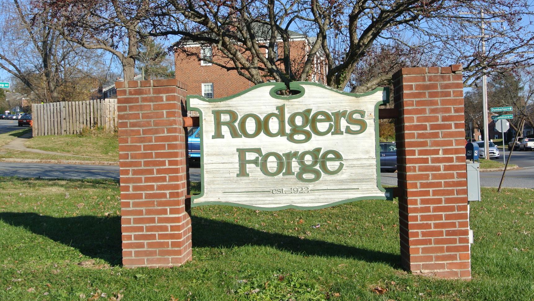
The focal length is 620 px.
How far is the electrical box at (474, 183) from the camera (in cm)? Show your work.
Endpoints: (472, 161), (474, 200)
Real span ≈ 34.9 cm
Apparent span = √((474 - 472)² + (200 - 161)²) = 39 px
Depth = focal length × real span / apparent span = 620 × 34.9 / 39 = 554.8 cm
